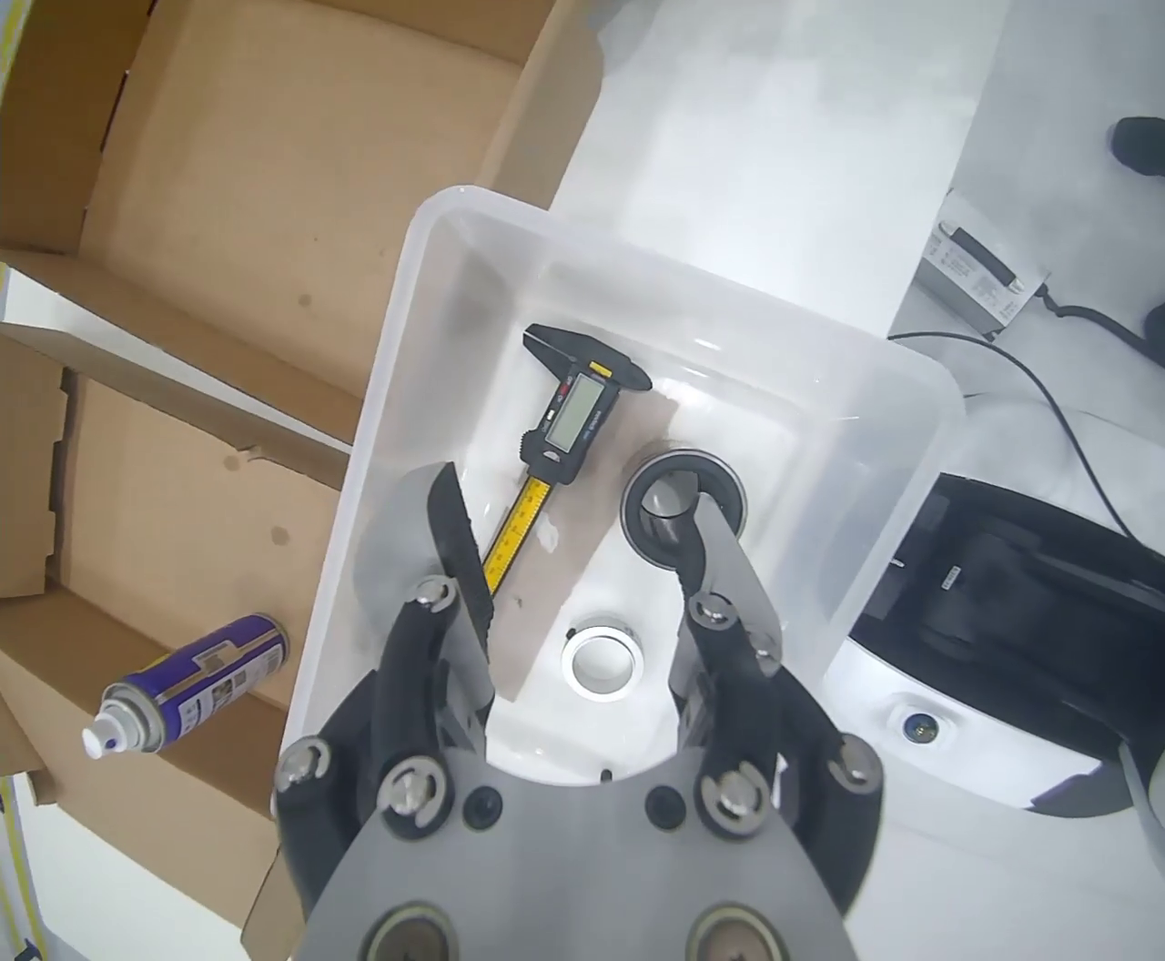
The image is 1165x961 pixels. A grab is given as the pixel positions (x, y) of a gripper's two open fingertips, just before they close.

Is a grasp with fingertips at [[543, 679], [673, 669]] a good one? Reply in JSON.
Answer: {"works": true}

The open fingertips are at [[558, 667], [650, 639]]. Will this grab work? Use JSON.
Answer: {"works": true}

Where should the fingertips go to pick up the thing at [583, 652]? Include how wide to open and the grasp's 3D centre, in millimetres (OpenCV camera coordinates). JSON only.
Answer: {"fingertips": [[546, 645], [661, 663]], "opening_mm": 70, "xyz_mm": [19, 96, 265]}

